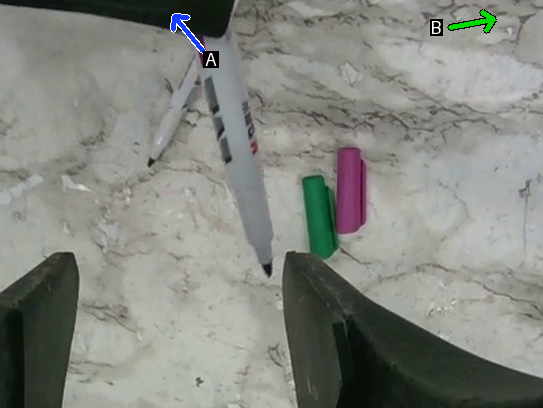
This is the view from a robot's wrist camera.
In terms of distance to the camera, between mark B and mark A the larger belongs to mark B.
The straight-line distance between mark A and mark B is 20.4cm.
